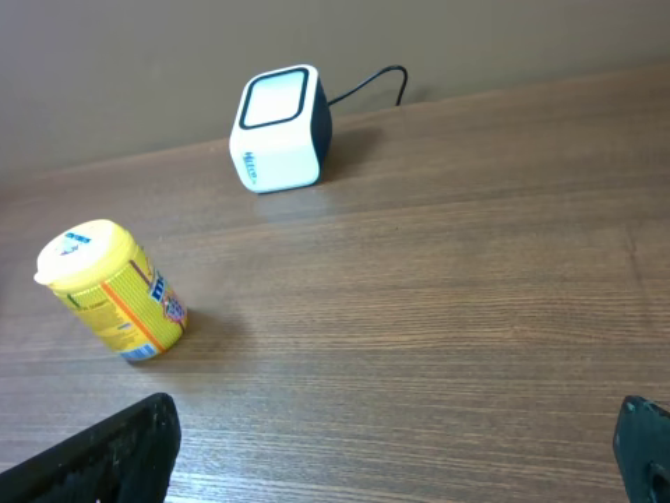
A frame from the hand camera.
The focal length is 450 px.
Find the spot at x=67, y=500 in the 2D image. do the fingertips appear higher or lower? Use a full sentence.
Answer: In the 2D image, the fingertips appear higher than the spot at x=67, y=500.
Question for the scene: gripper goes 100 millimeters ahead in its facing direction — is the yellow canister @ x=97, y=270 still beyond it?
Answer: Yes.
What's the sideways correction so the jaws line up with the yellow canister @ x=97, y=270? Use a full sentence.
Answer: Compared with the fingertips, the yellow canister @ x=97, y=270 sits off to the side by 18.5 centimeters to the left.
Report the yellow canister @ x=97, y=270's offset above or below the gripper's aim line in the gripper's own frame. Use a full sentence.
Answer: In the gripper frame, the vertical correction needed to align with the yellow canister @ x=97, y=270 is 5.4 centimeters down.
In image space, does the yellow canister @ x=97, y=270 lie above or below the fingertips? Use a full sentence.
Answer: The yellow canister @ x=97, y=270 appears above the fingertips in the 2D image.
